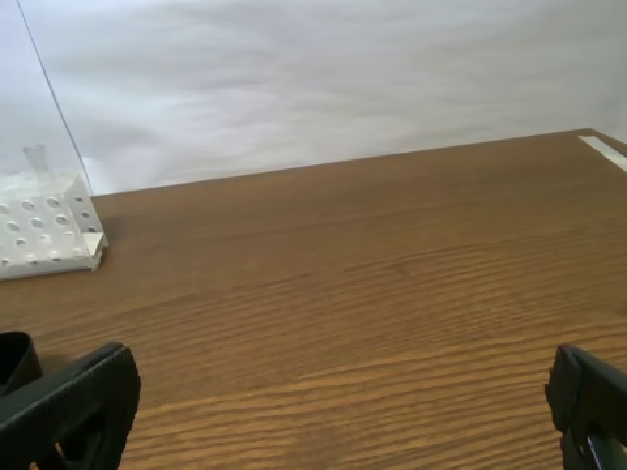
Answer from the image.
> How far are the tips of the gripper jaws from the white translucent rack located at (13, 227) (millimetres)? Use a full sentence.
The white translucent rack sits 448 mm from the gripper's fingertips.
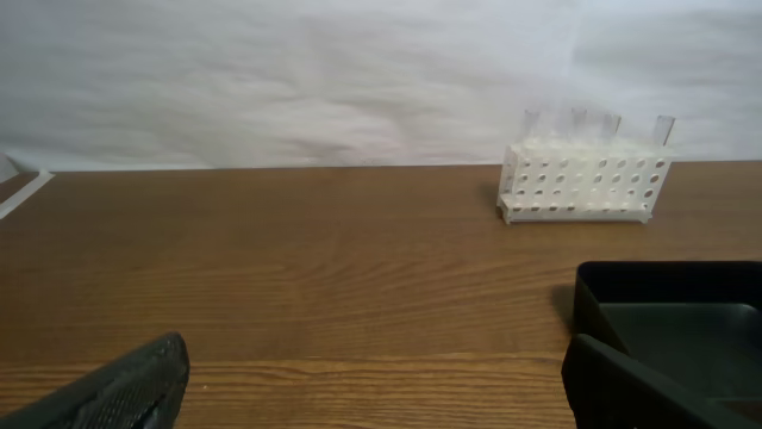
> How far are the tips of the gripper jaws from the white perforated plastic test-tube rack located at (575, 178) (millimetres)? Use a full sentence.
The white perforated plastic test-tube rack sits 438 mm from the gripper's fingertips.
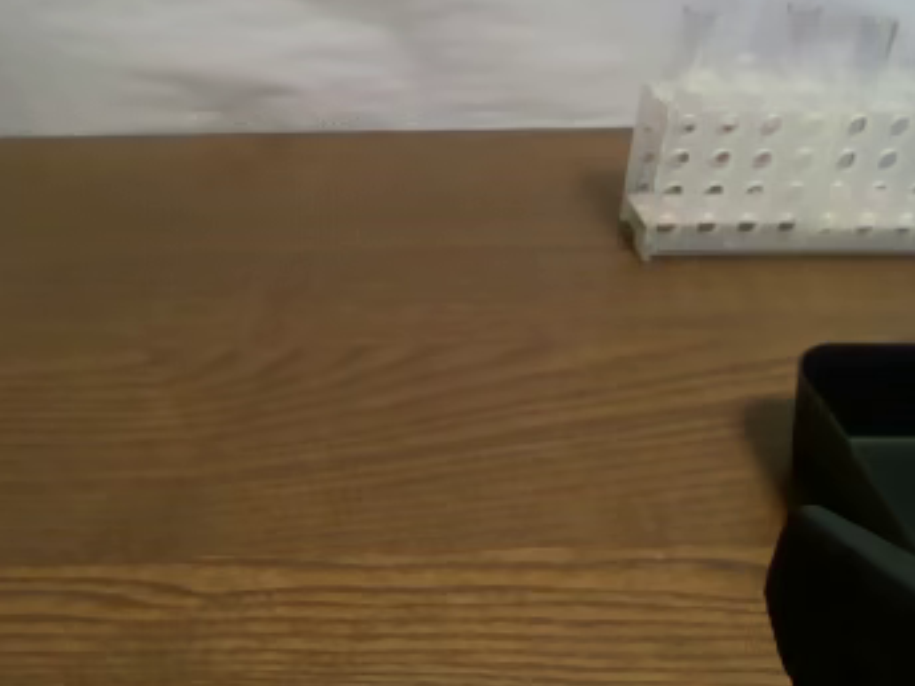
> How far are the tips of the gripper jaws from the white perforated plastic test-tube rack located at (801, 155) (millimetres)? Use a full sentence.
The white perforated plastic test-tube rack sits 439 mm from the gripper's fingertips.
